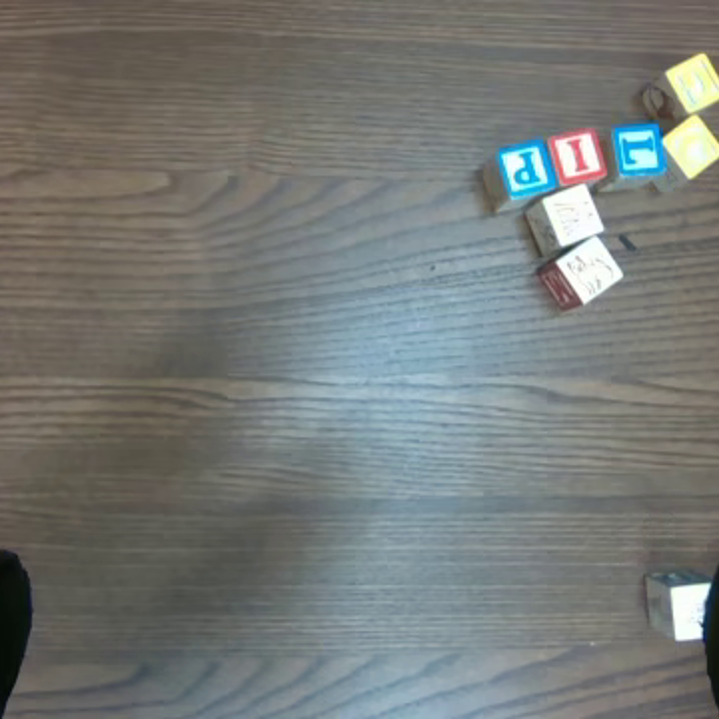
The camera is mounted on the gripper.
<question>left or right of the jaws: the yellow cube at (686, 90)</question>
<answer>right</answer>
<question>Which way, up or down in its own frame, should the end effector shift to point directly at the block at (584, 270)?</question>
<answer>down</answer>
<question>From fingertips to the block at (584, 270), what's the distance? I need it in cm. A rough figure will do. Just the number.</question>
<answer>32</answer>
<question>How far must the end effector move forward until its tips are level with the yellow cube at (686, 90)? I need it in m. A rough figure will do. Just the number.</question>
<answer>0.35</answer>
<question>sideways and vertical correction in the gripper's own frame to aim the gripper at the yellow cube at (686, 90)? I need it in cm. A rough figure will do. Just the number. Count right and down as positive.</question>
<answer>20, -5</answer>
